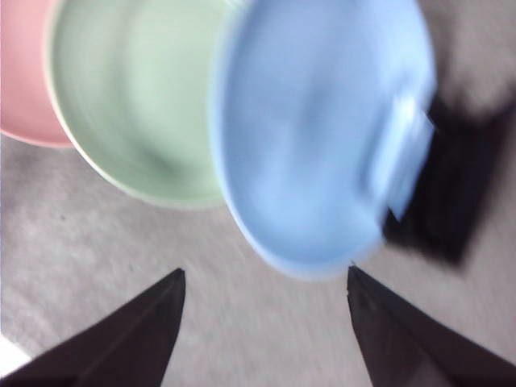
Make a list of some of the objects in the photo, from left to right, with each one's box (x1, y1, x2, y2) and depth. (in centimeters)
1. pink plate: [0, 0, 72, 147]; 34.3 cm
2. green plate: [46, 0, 231, 206]; 28.5 cm
3. blue plate: [211, 0, 436, 278]; 25.9 cm

